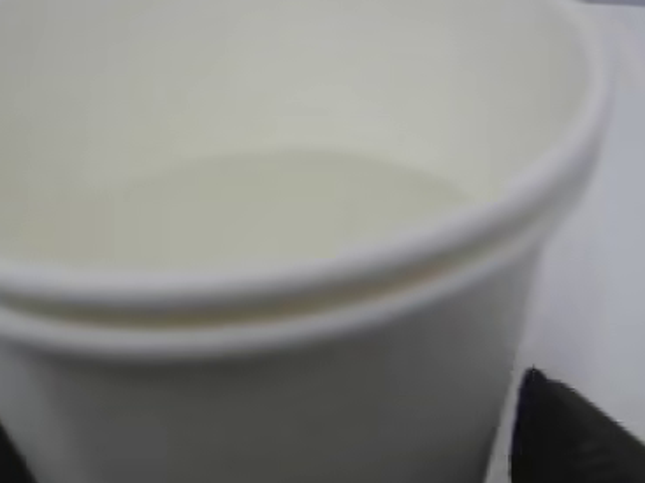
Checking the point at (x=616, y=143) against the point at (x=262, y=57), the farther from the camera turns out to be the point at (x=616, y=143).
Along the camera's viewing axis, the point at (x=74, y=83) is 12 cm out.
The distance between the lens and the point at (x=231, y=58) is 13 cm.
